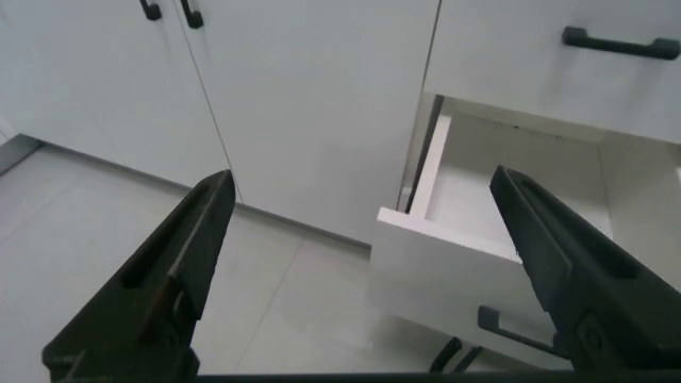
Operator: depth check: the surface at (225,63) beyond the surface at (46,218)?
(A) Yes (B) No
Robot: B
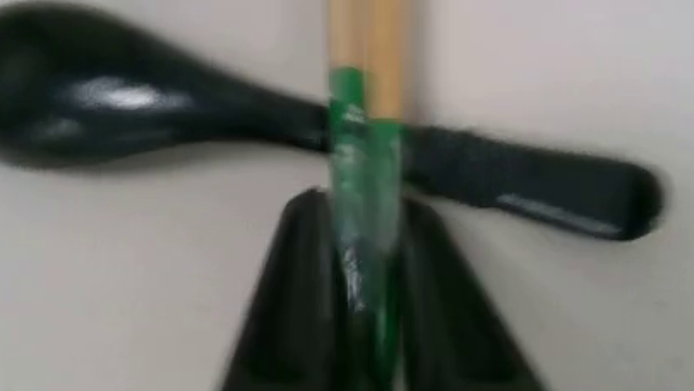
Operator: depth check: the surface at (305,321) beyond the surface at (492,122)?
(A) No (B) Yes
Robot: A
